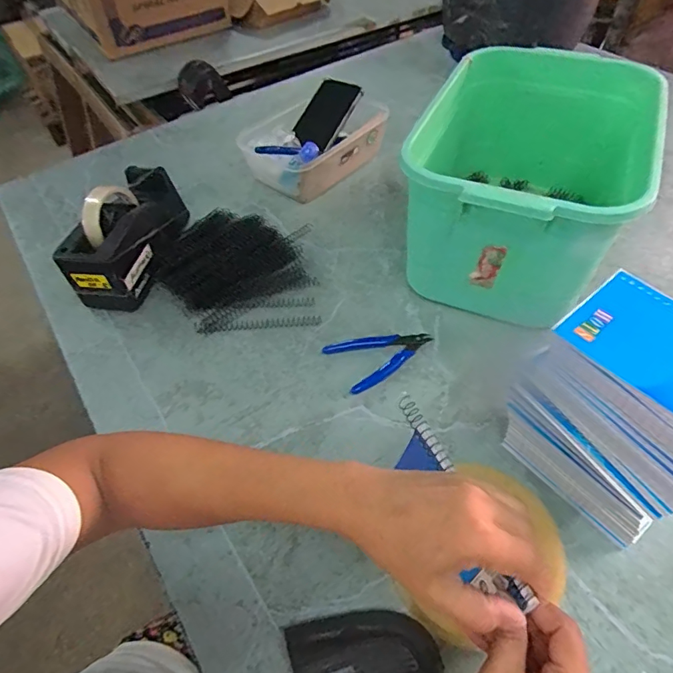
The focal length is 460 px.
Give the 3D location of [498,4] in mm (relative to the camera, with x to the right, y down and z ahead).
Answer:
(330, -677, 944)

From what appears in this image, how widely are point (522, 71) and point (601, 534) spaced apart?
0.578 metres

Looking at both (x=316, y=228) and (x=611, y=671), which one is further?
(x=316, y=228)

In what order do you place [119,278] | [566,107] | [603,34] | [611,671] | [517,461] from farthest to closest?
[603,34], [566,107], [119,278], [517,461], [611,671]

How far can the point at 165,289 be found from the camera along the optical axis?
0.640 meters

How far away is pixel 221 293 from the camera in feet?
2.043

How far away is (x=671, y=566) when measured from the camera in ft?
1.288

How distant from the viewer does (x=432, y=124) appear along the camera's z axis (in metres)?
0.541

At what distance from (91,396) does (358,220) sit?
44.4 cm

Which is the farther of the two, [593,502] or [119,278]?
[119,278]

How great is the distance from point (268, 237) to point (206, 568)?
1.416ft

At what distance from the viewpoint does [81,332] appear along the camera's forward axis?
62.7 cm

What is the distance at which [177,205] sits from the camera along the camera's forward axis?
2.282 ft

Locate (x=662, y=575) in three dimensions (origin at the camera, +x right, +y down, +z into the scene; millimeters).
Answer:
(274, 201, 389)

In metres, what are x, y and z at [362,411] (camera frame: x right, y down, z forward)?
(0.028, 0.082, 0.504)

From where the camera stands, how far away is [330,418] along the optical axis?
0.503 metres

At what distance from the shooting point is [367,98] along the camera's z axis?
1064mm

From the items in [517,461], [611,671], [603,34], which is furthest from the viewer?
[603,34]

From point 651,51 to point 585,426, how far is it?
254.3 centimetres

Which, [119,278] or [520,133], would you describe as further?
[520,133]

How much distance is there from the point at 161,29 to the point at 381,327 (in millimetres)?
1680

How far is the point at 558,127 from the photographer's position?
0.668 m

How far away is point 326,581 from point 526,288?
0.367 m
